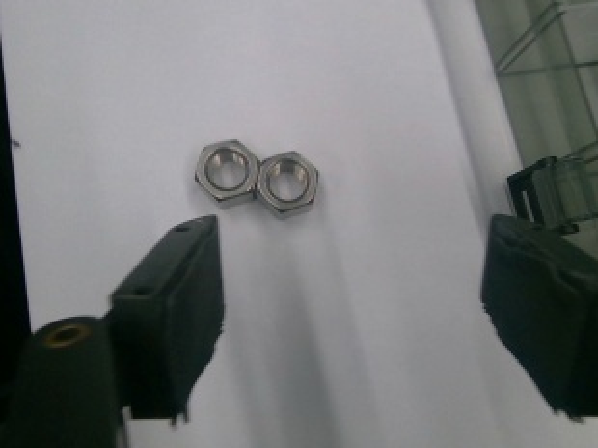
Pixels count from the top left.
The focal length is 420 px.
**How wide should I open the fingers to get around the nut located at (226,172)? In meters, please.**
0.024

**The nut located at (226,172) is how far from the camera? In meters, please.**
0.156

